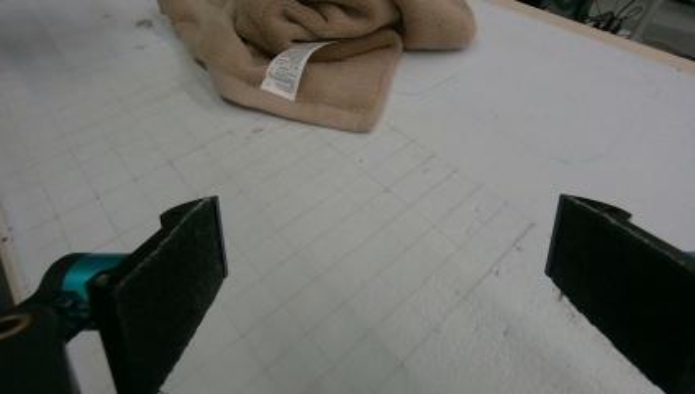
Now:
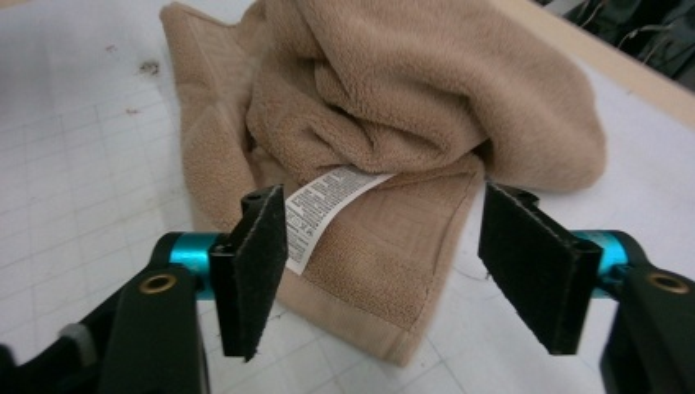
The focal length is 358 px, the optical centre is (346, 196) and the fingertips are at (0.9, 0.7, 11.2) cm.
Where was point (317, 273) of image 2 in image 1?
[304, 96]
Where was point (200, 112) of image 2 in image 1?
[199, 31]
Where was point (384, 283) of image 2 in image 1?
[349, 93]
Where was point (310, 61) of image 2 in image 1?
out of view
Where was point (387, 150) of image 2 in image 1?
[336, 17]
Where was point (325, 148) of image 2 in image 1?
[296, 25]
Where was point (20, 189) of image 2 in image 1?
[70, 94]
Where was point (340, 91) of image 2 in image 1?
out of view
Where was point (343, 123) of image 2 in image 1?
[305, 6]
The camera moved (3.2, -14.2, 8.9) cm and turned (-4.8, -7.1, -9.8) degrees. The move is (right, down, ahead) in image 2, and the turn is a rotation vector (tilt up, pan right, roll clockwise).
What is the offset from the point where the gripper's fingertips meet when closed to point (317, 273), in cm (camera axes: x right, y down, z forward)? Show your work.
Match in image 1: (304, 96)
Lens distortion: small
Corrected for the turn = (304, 96) rotated by (4.8, 7.1, 9.8) degrees = (368, 61)
Disparity in y = 61 - 273 = -212 px
Pixels from centre = 61 - 196 = -135 px
Depth = (focal length * move down - pixels from centre * move ahead) / disparity = (358 * (-14.2) - (-135) * 8.9) / (-212) = (-5083.6 - (-1201.5)) / (-212) = -3882.1 / (-212) = 18.3 cm
Right of the camera = (x - centre x) * depth / focal length = (317 - 346) * 18.3 / 358 = -1.5 cm
Down from the camera = (y - centre y) * depth / focal length = (273 - 196) * 18.3 / 358 = 3.9 cm
From the fingertips = (right, down, depth) - fingertips = (-1.5, 3.9, 18.3) - (0.9, 0.7, 11.2) = (-2.4, 3.2, 7.1) cm
Would closing now pinch that exact spot? no
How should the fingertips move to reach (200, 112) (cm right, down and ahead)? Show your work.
Match in image 1: (199, 31)
Lens distortion: small
Corrected for the turn = (199, 31) rotated by (4.8, 7.1, 9.8) degrees = (275, -19)
Disparity in y = -19 - 112 = -131 px
Pixels from centre = -19 - 196 = -215 px
Depth = (focal length * move down - pixels from centre * move ahead) / disparity = (358 * (-14.2) - (-215) * 8.9) / (-131) = (-5083.6 - (-1913.5)) / (-131) = -3170.1 / (-131) = 24.2 cm
Right of the camera = (x - centre x) * depth / focal length = (200 - 346) * 24.2 / 358 = -9.9 cm
Down from the camera = (y - centre y) * depth / focal length = (112 - 196) * 24.2 / 358 = -5.7 cm
From the fingertips = (right, down, depth) - fingertips = (-9.9, -5.7, 24.2) - (0.9, 0.7, 11.2) = (-10.8, -6.4, 13.0) cm
Would closing now pinch that exact spot? no
